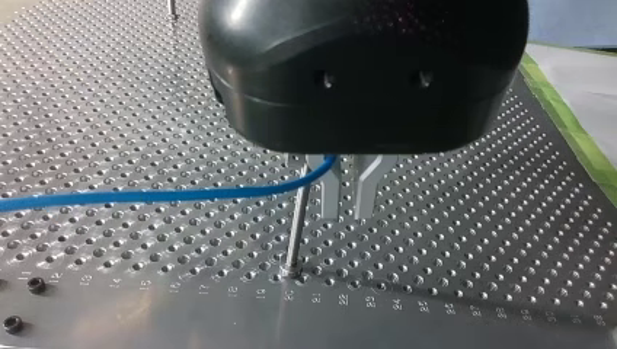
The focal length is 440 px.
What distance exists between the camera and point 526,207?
1.438 feet

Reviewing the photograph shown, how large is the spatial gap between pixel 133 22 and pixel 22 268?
463 mm

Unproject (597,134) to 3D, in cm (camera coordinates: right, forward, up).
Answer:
(37.4, 58.5, 7.1)

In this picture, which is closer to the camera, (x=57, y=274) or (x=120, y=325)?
(x=120, y=325)

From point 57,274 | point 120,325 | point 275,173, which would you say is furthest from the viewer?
point 275,173

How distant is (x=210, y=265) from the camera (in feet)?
1.078

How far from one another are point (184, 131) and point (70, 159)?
0.352 feet

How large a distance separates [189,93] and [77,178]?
178 mm

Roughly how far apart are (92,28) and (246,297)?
0.498 metres

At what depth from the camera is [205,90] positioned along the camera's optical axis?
1.728 ft

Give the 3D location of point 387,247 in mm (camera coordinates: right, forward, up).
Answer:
(62, 368, -50)

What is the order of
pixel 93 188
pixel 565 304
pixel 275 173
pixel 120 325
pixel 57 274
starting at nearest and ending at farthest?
pixel 120 325 → pixel 57 274 → pixel 565 304 → pixel 93 188 → pixel 275 173

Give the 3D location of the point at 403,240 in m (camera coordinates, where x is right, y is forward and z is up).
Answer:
(0.077, 0.377, -0.045)

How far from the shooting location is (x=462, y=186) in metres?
0.449

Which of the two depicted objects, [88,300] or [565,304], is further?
[565,304]

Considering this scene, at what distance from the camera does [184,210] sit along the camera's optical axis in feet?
1.212

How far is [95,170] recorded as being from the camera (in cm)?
39.2

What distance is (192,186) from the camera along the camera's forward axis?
0.392 metres

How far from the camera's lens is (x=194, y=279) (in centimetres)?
31.7

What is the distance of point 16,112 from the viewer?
0.441 metres

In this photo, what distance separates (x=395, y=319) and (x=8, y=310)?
254 millimetres

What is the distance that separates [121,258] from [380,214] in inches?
8.51

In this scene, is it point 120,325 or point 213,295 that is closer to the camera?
point 120,325
